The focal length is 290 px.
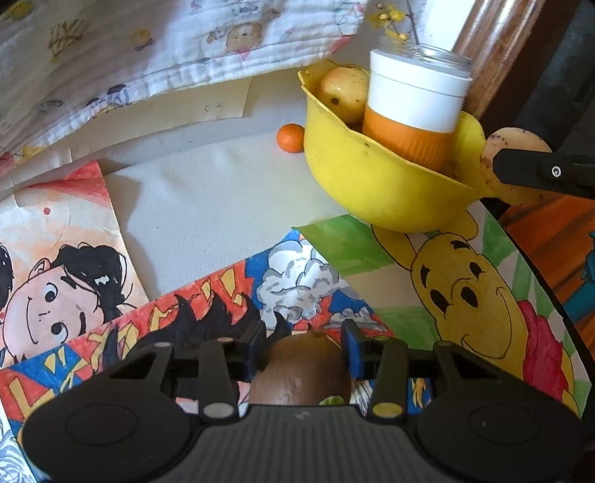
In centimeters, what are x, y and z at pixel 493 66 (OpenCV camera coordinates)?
(22.9, -21.3, 23.5)

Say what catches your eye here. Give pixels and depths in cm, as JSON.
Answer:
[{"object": "bowl", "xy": [359, 182], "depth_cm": 21.1}, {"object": "brown kiwi", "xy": [301, 372], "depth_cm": 11.1}, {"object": "small orange", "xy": [290, 138], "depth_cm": 29.3}, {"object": "printed cloth", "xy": [145, 46], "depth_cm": 15.2}]

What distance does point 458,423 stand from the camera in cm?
4.6

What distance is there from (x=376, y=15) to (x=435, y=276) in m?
0.255

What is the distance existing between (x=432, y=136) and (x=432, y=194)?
0.051m

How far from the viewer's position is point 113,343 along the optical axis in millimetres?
147

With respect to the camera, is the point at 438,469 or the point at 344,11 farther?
the point at 344,11

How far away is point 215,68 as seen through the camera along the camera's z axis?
0.192 m

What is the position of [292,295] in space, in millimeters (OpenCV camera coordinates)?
(-4, 39, 203)

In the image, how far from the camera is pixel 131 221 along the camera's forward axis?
0.208 metres

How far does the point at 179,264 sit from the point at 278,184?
12.1 centimetres

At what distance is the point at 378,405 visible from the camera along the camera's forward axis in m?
0.060

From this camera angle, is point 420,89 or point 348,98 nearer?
point 420,89

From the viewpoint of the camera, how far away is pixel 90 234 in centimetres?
18.9

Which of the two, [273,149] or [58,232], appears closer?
[58,232]

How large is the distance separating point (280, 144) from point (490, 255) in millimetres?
272

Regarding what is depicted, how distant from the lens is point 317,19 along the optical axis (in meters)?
0.190

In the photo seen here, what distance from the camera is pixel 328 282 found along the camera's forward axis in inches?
8.00
